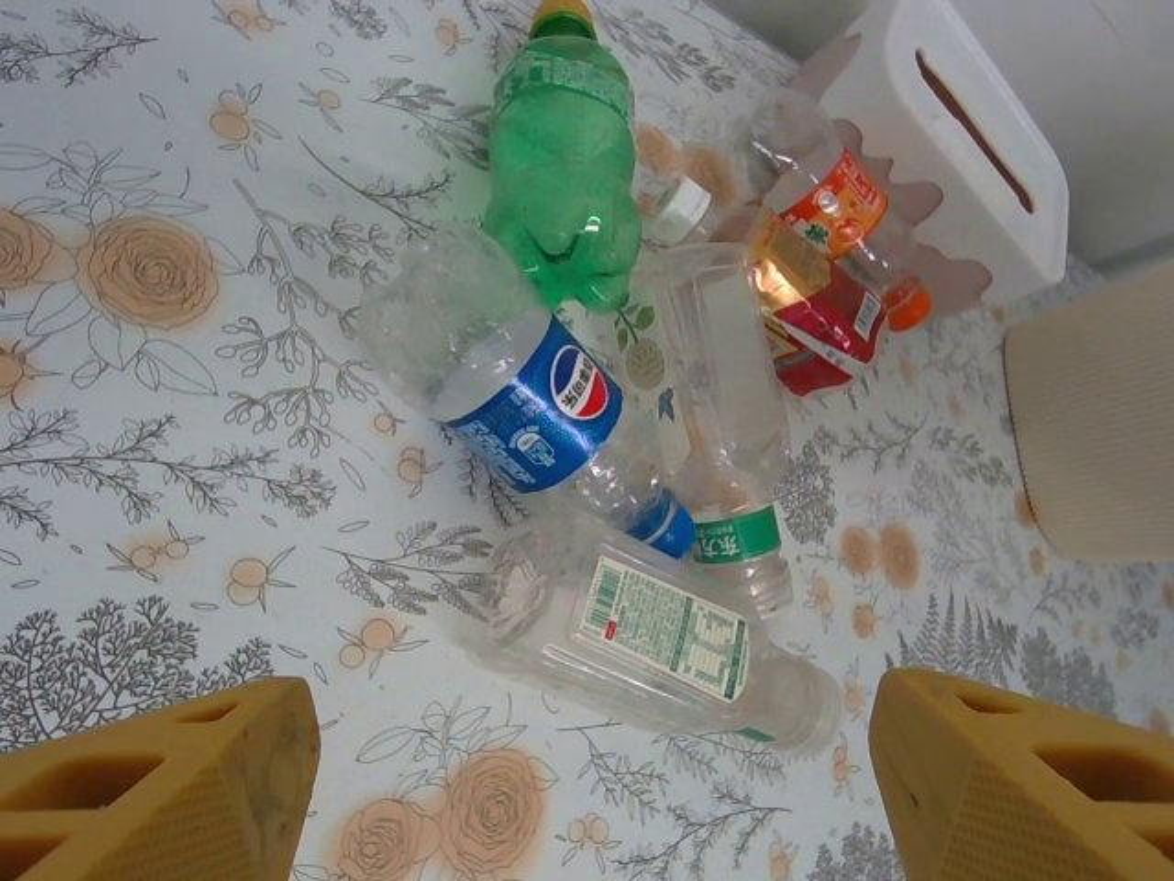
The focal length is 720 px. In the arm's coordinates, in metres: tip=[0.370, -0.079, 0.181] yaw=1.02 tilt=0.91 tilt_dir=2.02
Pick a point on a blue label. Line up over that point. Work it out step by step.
Blue label: at (523, 395)
Where the gripper would land: (291, 679)
Offset right in the image ~ 0.053 m
Offset up in the image ~ 0.090 m
Image right, in the arm's axes = (cos(yaw), sin(yaw)) = (cos(1.02), sin(1.02)) = (0.523, 0.852)
Image up, in the arm's axes = (-sin(yaw), cos(yaw)) = (-0.852, 0.523)
Move = offset right * image right + offset up * image up = 0.053 * (0.523, 0.852) + 0.090 * (-0.852, 0.523) = (-0.049, 0.092) m
Goal = tip + move = (0.370, -0.079) + (-0.049, 0.092) = (0.321, 0.013) m
Distance to move = sqrt((-0.049)**2 + 0.092**2) = 0.104 m
Lined up to begin with (within 0.02 m)? 0.104 >= 0.02, so no
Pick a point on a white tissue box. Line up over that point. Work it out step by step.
White tissue box: at (954, 138)
Where the gripper would land: (291, 679)
Offset right in the image ~ 0.310 m
Offset up in the image ~ 0.282 m
Image right, in the arm's axes = (cos(yaw), sin(yaw)) = (cos(1.02), sin(1.02)) = (0.523, 0.852)
Image up, in the arm's axes = (-sin(yaw), cos(yaw)) = (-0.852, 0.523)
Move = offset right * image right + offset up * image up = 0.310 * (0.523, 0.852) + 0.282 * (-0.852, 0.523) = (-0.078, 0.412) m
Goal = tip + move = (0.370, -0.079) + (-0.078, 0.412) = (0.292, 0.333) m
Distance to move = sqrt((-0.078)**2 + 0.412**2) = 0.419 m
Lined up to begin with (within 0.02 m)? 0.419 >= 0.02, so no
